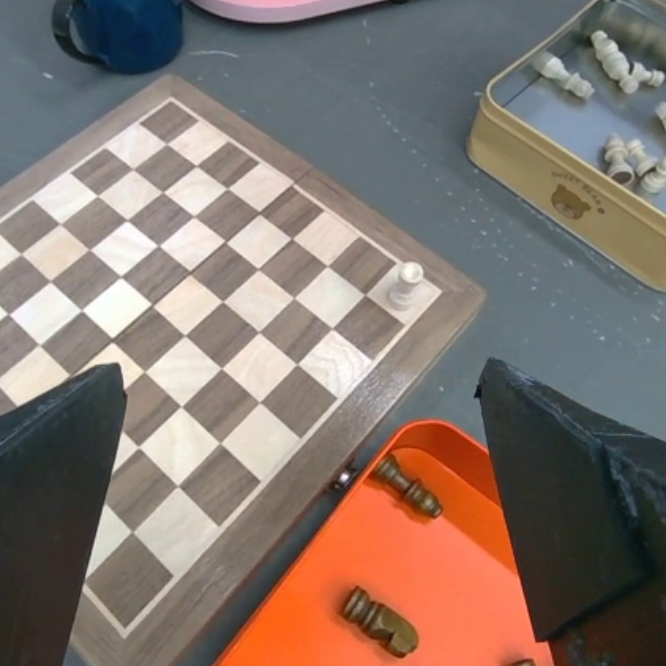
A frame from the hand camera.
Operator: Suppose the photo fades out column by column, beginning on the right. Is the orange tray @ (x=442, y=570) gone before the middle of the picture?
Robot: Yes
Operator: Scanning this image right to left, as in Arabic, would you reach the board @ (x=169, y=246) after or before the centre?
Robot: After
